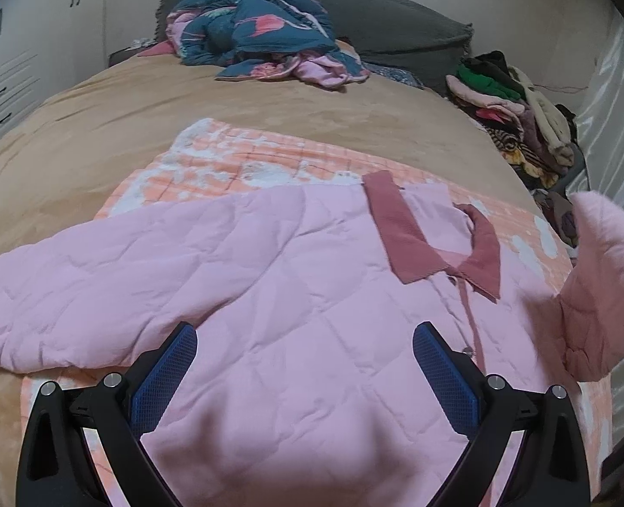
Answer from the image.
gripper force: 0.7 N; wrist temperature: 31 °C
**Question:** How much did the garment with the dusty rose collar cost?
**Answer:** The photo can't show what the garment cost.

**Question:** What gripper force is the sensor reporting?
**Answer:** The gripper force reading is 0.7 N.

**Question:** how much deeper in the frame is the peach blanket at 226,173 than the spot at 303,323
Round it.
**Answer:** 14 centimeters

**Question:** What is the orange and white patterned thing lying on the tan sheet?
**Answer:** It looks like a blanket or other piece of cloth with a pale pattern.

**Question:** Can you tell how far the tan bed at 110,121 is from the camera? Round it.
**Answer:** 43 centimeters

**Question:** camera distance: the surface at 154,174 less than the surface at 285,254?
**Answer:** no

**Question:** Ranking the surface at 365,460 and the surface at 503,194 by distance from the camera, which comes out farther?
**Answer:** the surface at 503,194

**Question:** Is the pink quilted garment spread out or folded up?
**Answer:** Spread out

